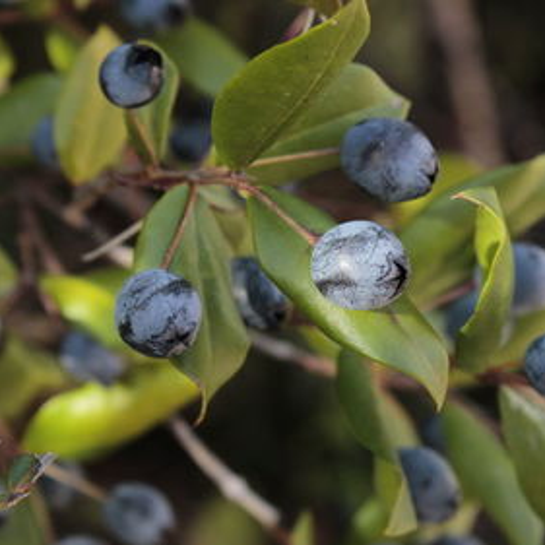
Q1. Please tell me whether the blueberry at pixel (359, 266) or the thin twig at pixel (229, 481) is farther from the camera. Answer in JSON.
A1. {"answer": "thin twig"}

